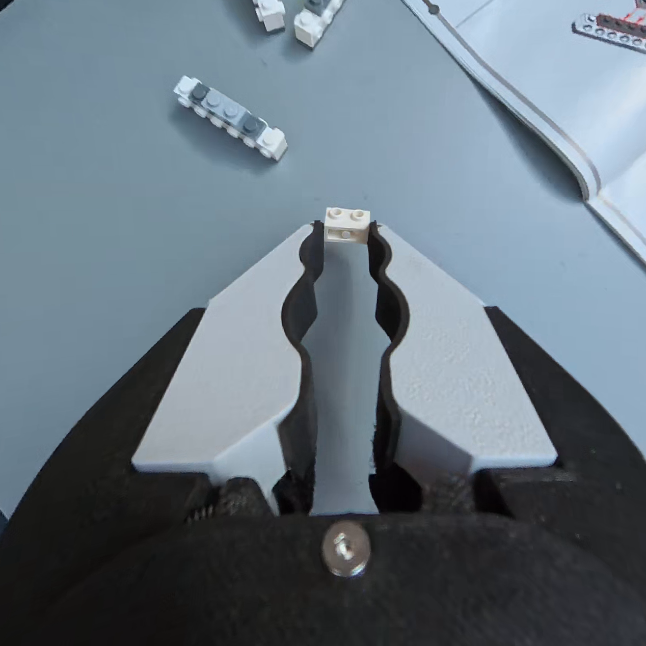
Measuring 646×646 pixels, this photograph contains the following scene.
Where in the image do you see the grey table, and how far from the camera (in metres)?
(22,249), 0.178 metres

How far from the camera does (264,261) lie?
4.38 inches

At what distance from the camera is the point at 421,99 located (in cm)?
16.3

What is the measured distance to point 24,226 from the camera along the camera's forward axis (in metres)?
0.18

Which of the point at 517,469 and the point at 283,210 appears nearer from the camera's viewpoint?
the point at 517,469

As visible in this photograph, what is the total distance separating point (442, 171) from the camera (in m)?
0.17

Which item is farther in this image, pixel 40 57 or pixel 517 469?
pixel 40 57

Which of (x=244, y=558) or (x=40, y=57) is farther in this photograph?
(x=40, y=57)

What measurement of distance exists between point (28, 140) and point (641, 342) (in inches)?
10.71

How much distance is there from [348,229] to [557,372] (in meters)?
0.08

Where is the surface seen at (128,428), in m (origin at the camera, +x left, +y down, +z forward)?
(0.032, 0.017, 0.075)

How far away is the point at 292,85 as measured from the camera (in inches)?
6.55

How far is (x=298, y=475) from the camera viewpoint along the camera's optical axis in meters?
0.17

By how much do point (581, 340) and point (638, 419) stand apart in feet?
0.13

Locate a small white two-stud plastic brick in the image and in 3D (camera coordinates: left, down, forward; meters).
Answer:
[346, 223], at (-0.009, -0.036, 0.139)

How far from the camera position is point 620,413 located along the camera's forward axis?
0.17 meters

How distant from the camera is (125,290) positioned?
0.580 ft

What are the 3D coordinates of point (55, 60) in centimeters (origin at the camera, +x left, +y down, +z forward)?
(11.6, -11.5, 17.2)
